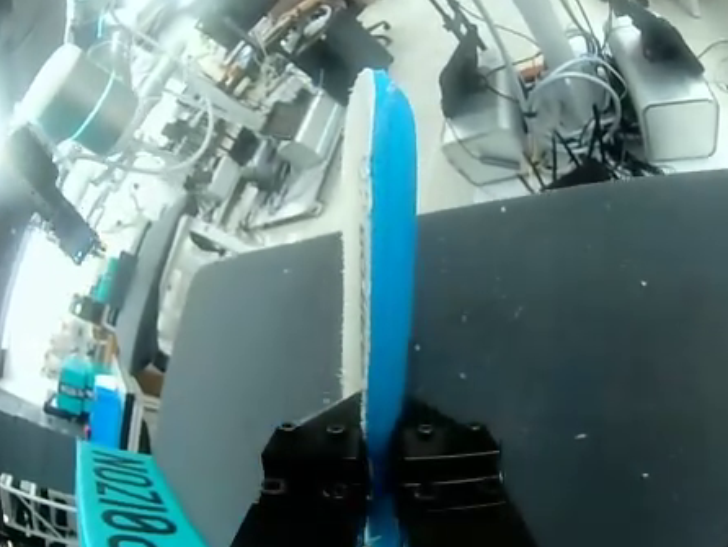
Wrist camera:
Q: Looking at this photo, is the point at [283, 123] or the point at [209, 162] farther from where the picture was taken?
A: point at [209, 162]
Q: depth of the point at [475, 183]
In feet, please. Leave out the unit.
A: 3.3
Q: From this vantage point, how far off is the point at [255, 38]? In feet, please. Leave out the unit.
A: 5.5
Q: Now determine: the point at [622, 154] or the point at [240, 12], which is farther from the camera?
A: point at [240, 12]
Q: Distance of the point at [452, 36] from the lens? In feet, please. Leave out the unit.
A: 5.5
